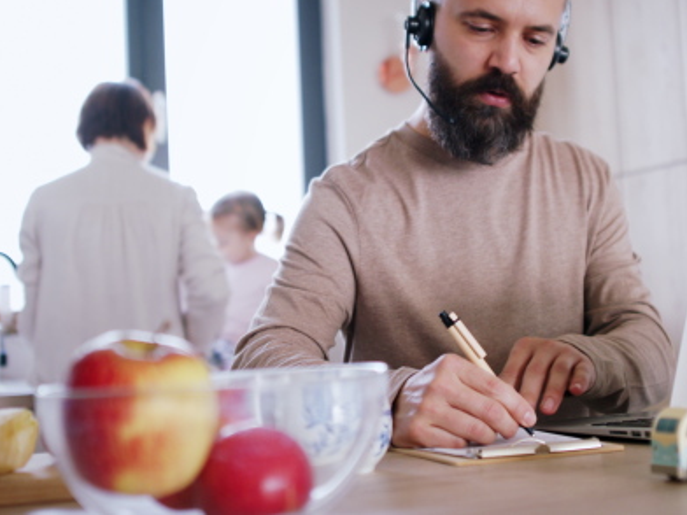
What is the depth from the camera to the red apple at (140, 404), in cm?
48.0
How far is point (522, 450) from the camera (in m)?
0.920
